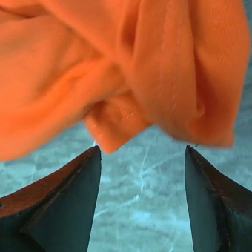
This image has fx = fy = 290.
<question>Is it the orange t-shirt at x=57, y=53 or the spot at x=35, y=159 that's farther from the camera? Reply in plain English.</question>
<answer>I'd go with the spot at x=35, y=159.</answer>
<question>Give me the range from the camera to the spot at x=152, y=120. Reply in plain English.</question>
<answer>Close to 15.0 cm.</answer>
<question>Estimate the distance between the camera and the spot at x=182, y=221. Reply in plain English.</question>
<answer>20.1 cm or so.</answer>
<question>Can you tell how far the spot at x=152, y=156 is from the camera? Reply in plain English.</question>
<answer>I'd estimate 18.5 cm.</answer>
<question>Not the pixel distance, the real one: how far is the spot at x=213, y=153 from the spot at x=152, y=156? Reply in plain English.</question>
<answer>That's roughly 3.8 cm.</answer>
